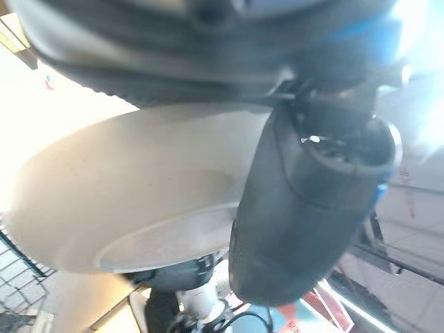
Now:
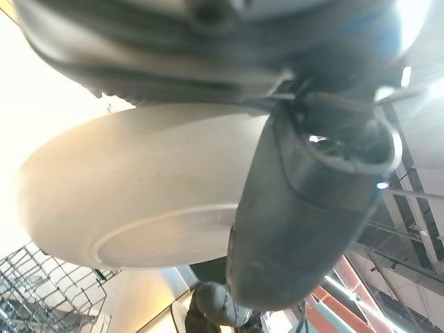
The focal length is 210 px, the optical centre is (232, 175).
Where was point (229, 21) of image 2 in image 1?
on the gripper
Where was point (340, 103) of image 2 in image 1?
moved
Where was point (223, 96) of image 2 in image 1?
on the gripper
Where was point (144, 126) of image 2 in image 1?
moved
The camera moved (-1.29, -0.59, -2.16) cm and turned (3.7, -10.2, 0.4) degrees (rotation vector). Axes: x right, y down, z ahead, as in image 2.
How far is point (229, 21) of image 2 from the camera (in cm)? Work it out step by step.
Match in image 1: it moves with the camera, so can't triangulate
Depth by eye ≈ 4.2 cm
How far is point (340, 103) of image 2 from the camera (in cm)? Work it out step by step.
Match in image 1: it moved, so can't triangulate
Depth by eye ≈ 5.0 cm
